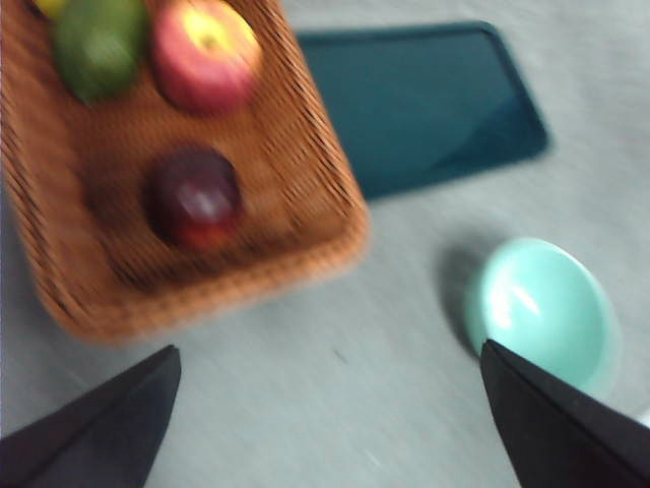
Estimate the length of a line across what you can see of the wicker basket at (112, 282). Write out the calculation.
True span ~ 19.7 cm
Edges: (9, 187), (316, 92)
Apparent span = sqrt((316 - 9)**2 + (187 - 92)**2) = 321 px
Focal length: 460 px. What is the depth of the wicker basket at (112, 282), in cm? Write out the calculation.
Depth = focal length * true span / apparent span = 460 * 19.7 / 321 = 28.2 cm
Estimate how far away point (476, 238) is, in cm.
42.3
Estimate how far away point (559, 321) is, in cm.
40.9
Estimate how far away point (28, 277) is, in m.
0.288
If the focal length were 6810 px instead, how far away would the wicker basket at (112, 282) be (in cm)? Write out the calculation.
Depth = focal length * true span / apparent span = 6810 * 19.7 / 321 = 417.9 cm
